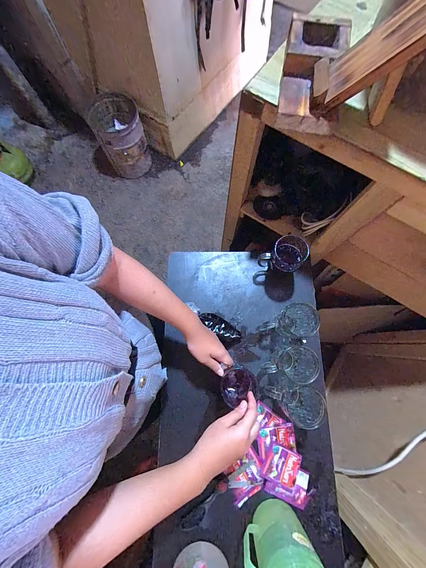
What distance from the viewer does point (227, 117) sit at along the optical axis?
156.9 cm

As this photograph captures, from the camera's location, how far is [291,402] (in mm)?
538

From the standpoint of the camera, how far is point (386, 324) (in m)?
0.916

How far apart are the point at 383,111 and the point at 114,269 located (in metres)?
0.490

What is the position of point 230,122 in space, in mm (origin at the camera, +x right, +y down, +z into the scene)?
(115, -1079, 1545)

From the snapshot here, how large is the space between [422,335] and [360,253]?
41.9 centimetres

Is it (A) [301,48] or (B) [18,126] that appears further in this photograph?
(B) [18,126]

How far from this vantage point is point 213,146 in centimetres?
151.1

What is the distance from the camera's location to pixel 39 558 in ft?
0.687

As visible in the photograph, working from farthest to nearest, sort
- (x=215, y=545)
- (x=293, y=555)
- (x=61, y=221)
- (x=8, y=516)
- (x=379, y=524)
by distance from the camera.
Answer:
1. (x=379, y=524)
2. (x=215, y=545)
3. (x=293, y=555)
4. (x=61, y=221)
5. (x=8, y=516)

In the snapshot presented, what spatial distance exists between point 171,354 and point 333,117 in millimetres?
574

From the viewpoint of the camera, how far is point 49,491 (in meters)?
0.178

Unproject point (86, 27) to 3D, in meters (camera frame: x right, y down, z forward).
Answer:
(-0.582, -1.185, 1.069)

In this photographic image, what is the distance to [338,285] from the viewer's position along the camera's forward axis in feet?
2.657

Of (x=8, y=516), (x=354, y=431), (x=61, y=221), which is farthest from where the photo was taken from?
(x=354, y=431)

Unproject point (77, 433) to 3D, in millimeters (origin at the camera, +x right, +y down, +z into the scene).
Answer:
(-117, 129, 200)

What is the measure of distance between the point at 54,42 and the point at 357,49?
5.111 ft

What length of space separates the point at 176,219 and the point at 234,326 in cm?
100.7

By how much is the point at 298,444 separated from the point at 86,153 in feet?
5.848

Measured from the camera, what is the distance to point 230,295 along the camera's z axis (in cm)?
62.5

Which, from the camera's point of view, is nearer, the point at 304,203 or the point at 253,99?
the point at 253,99

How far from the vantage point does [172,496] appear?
0.317 m

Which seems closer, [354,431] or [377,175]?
[377,175]
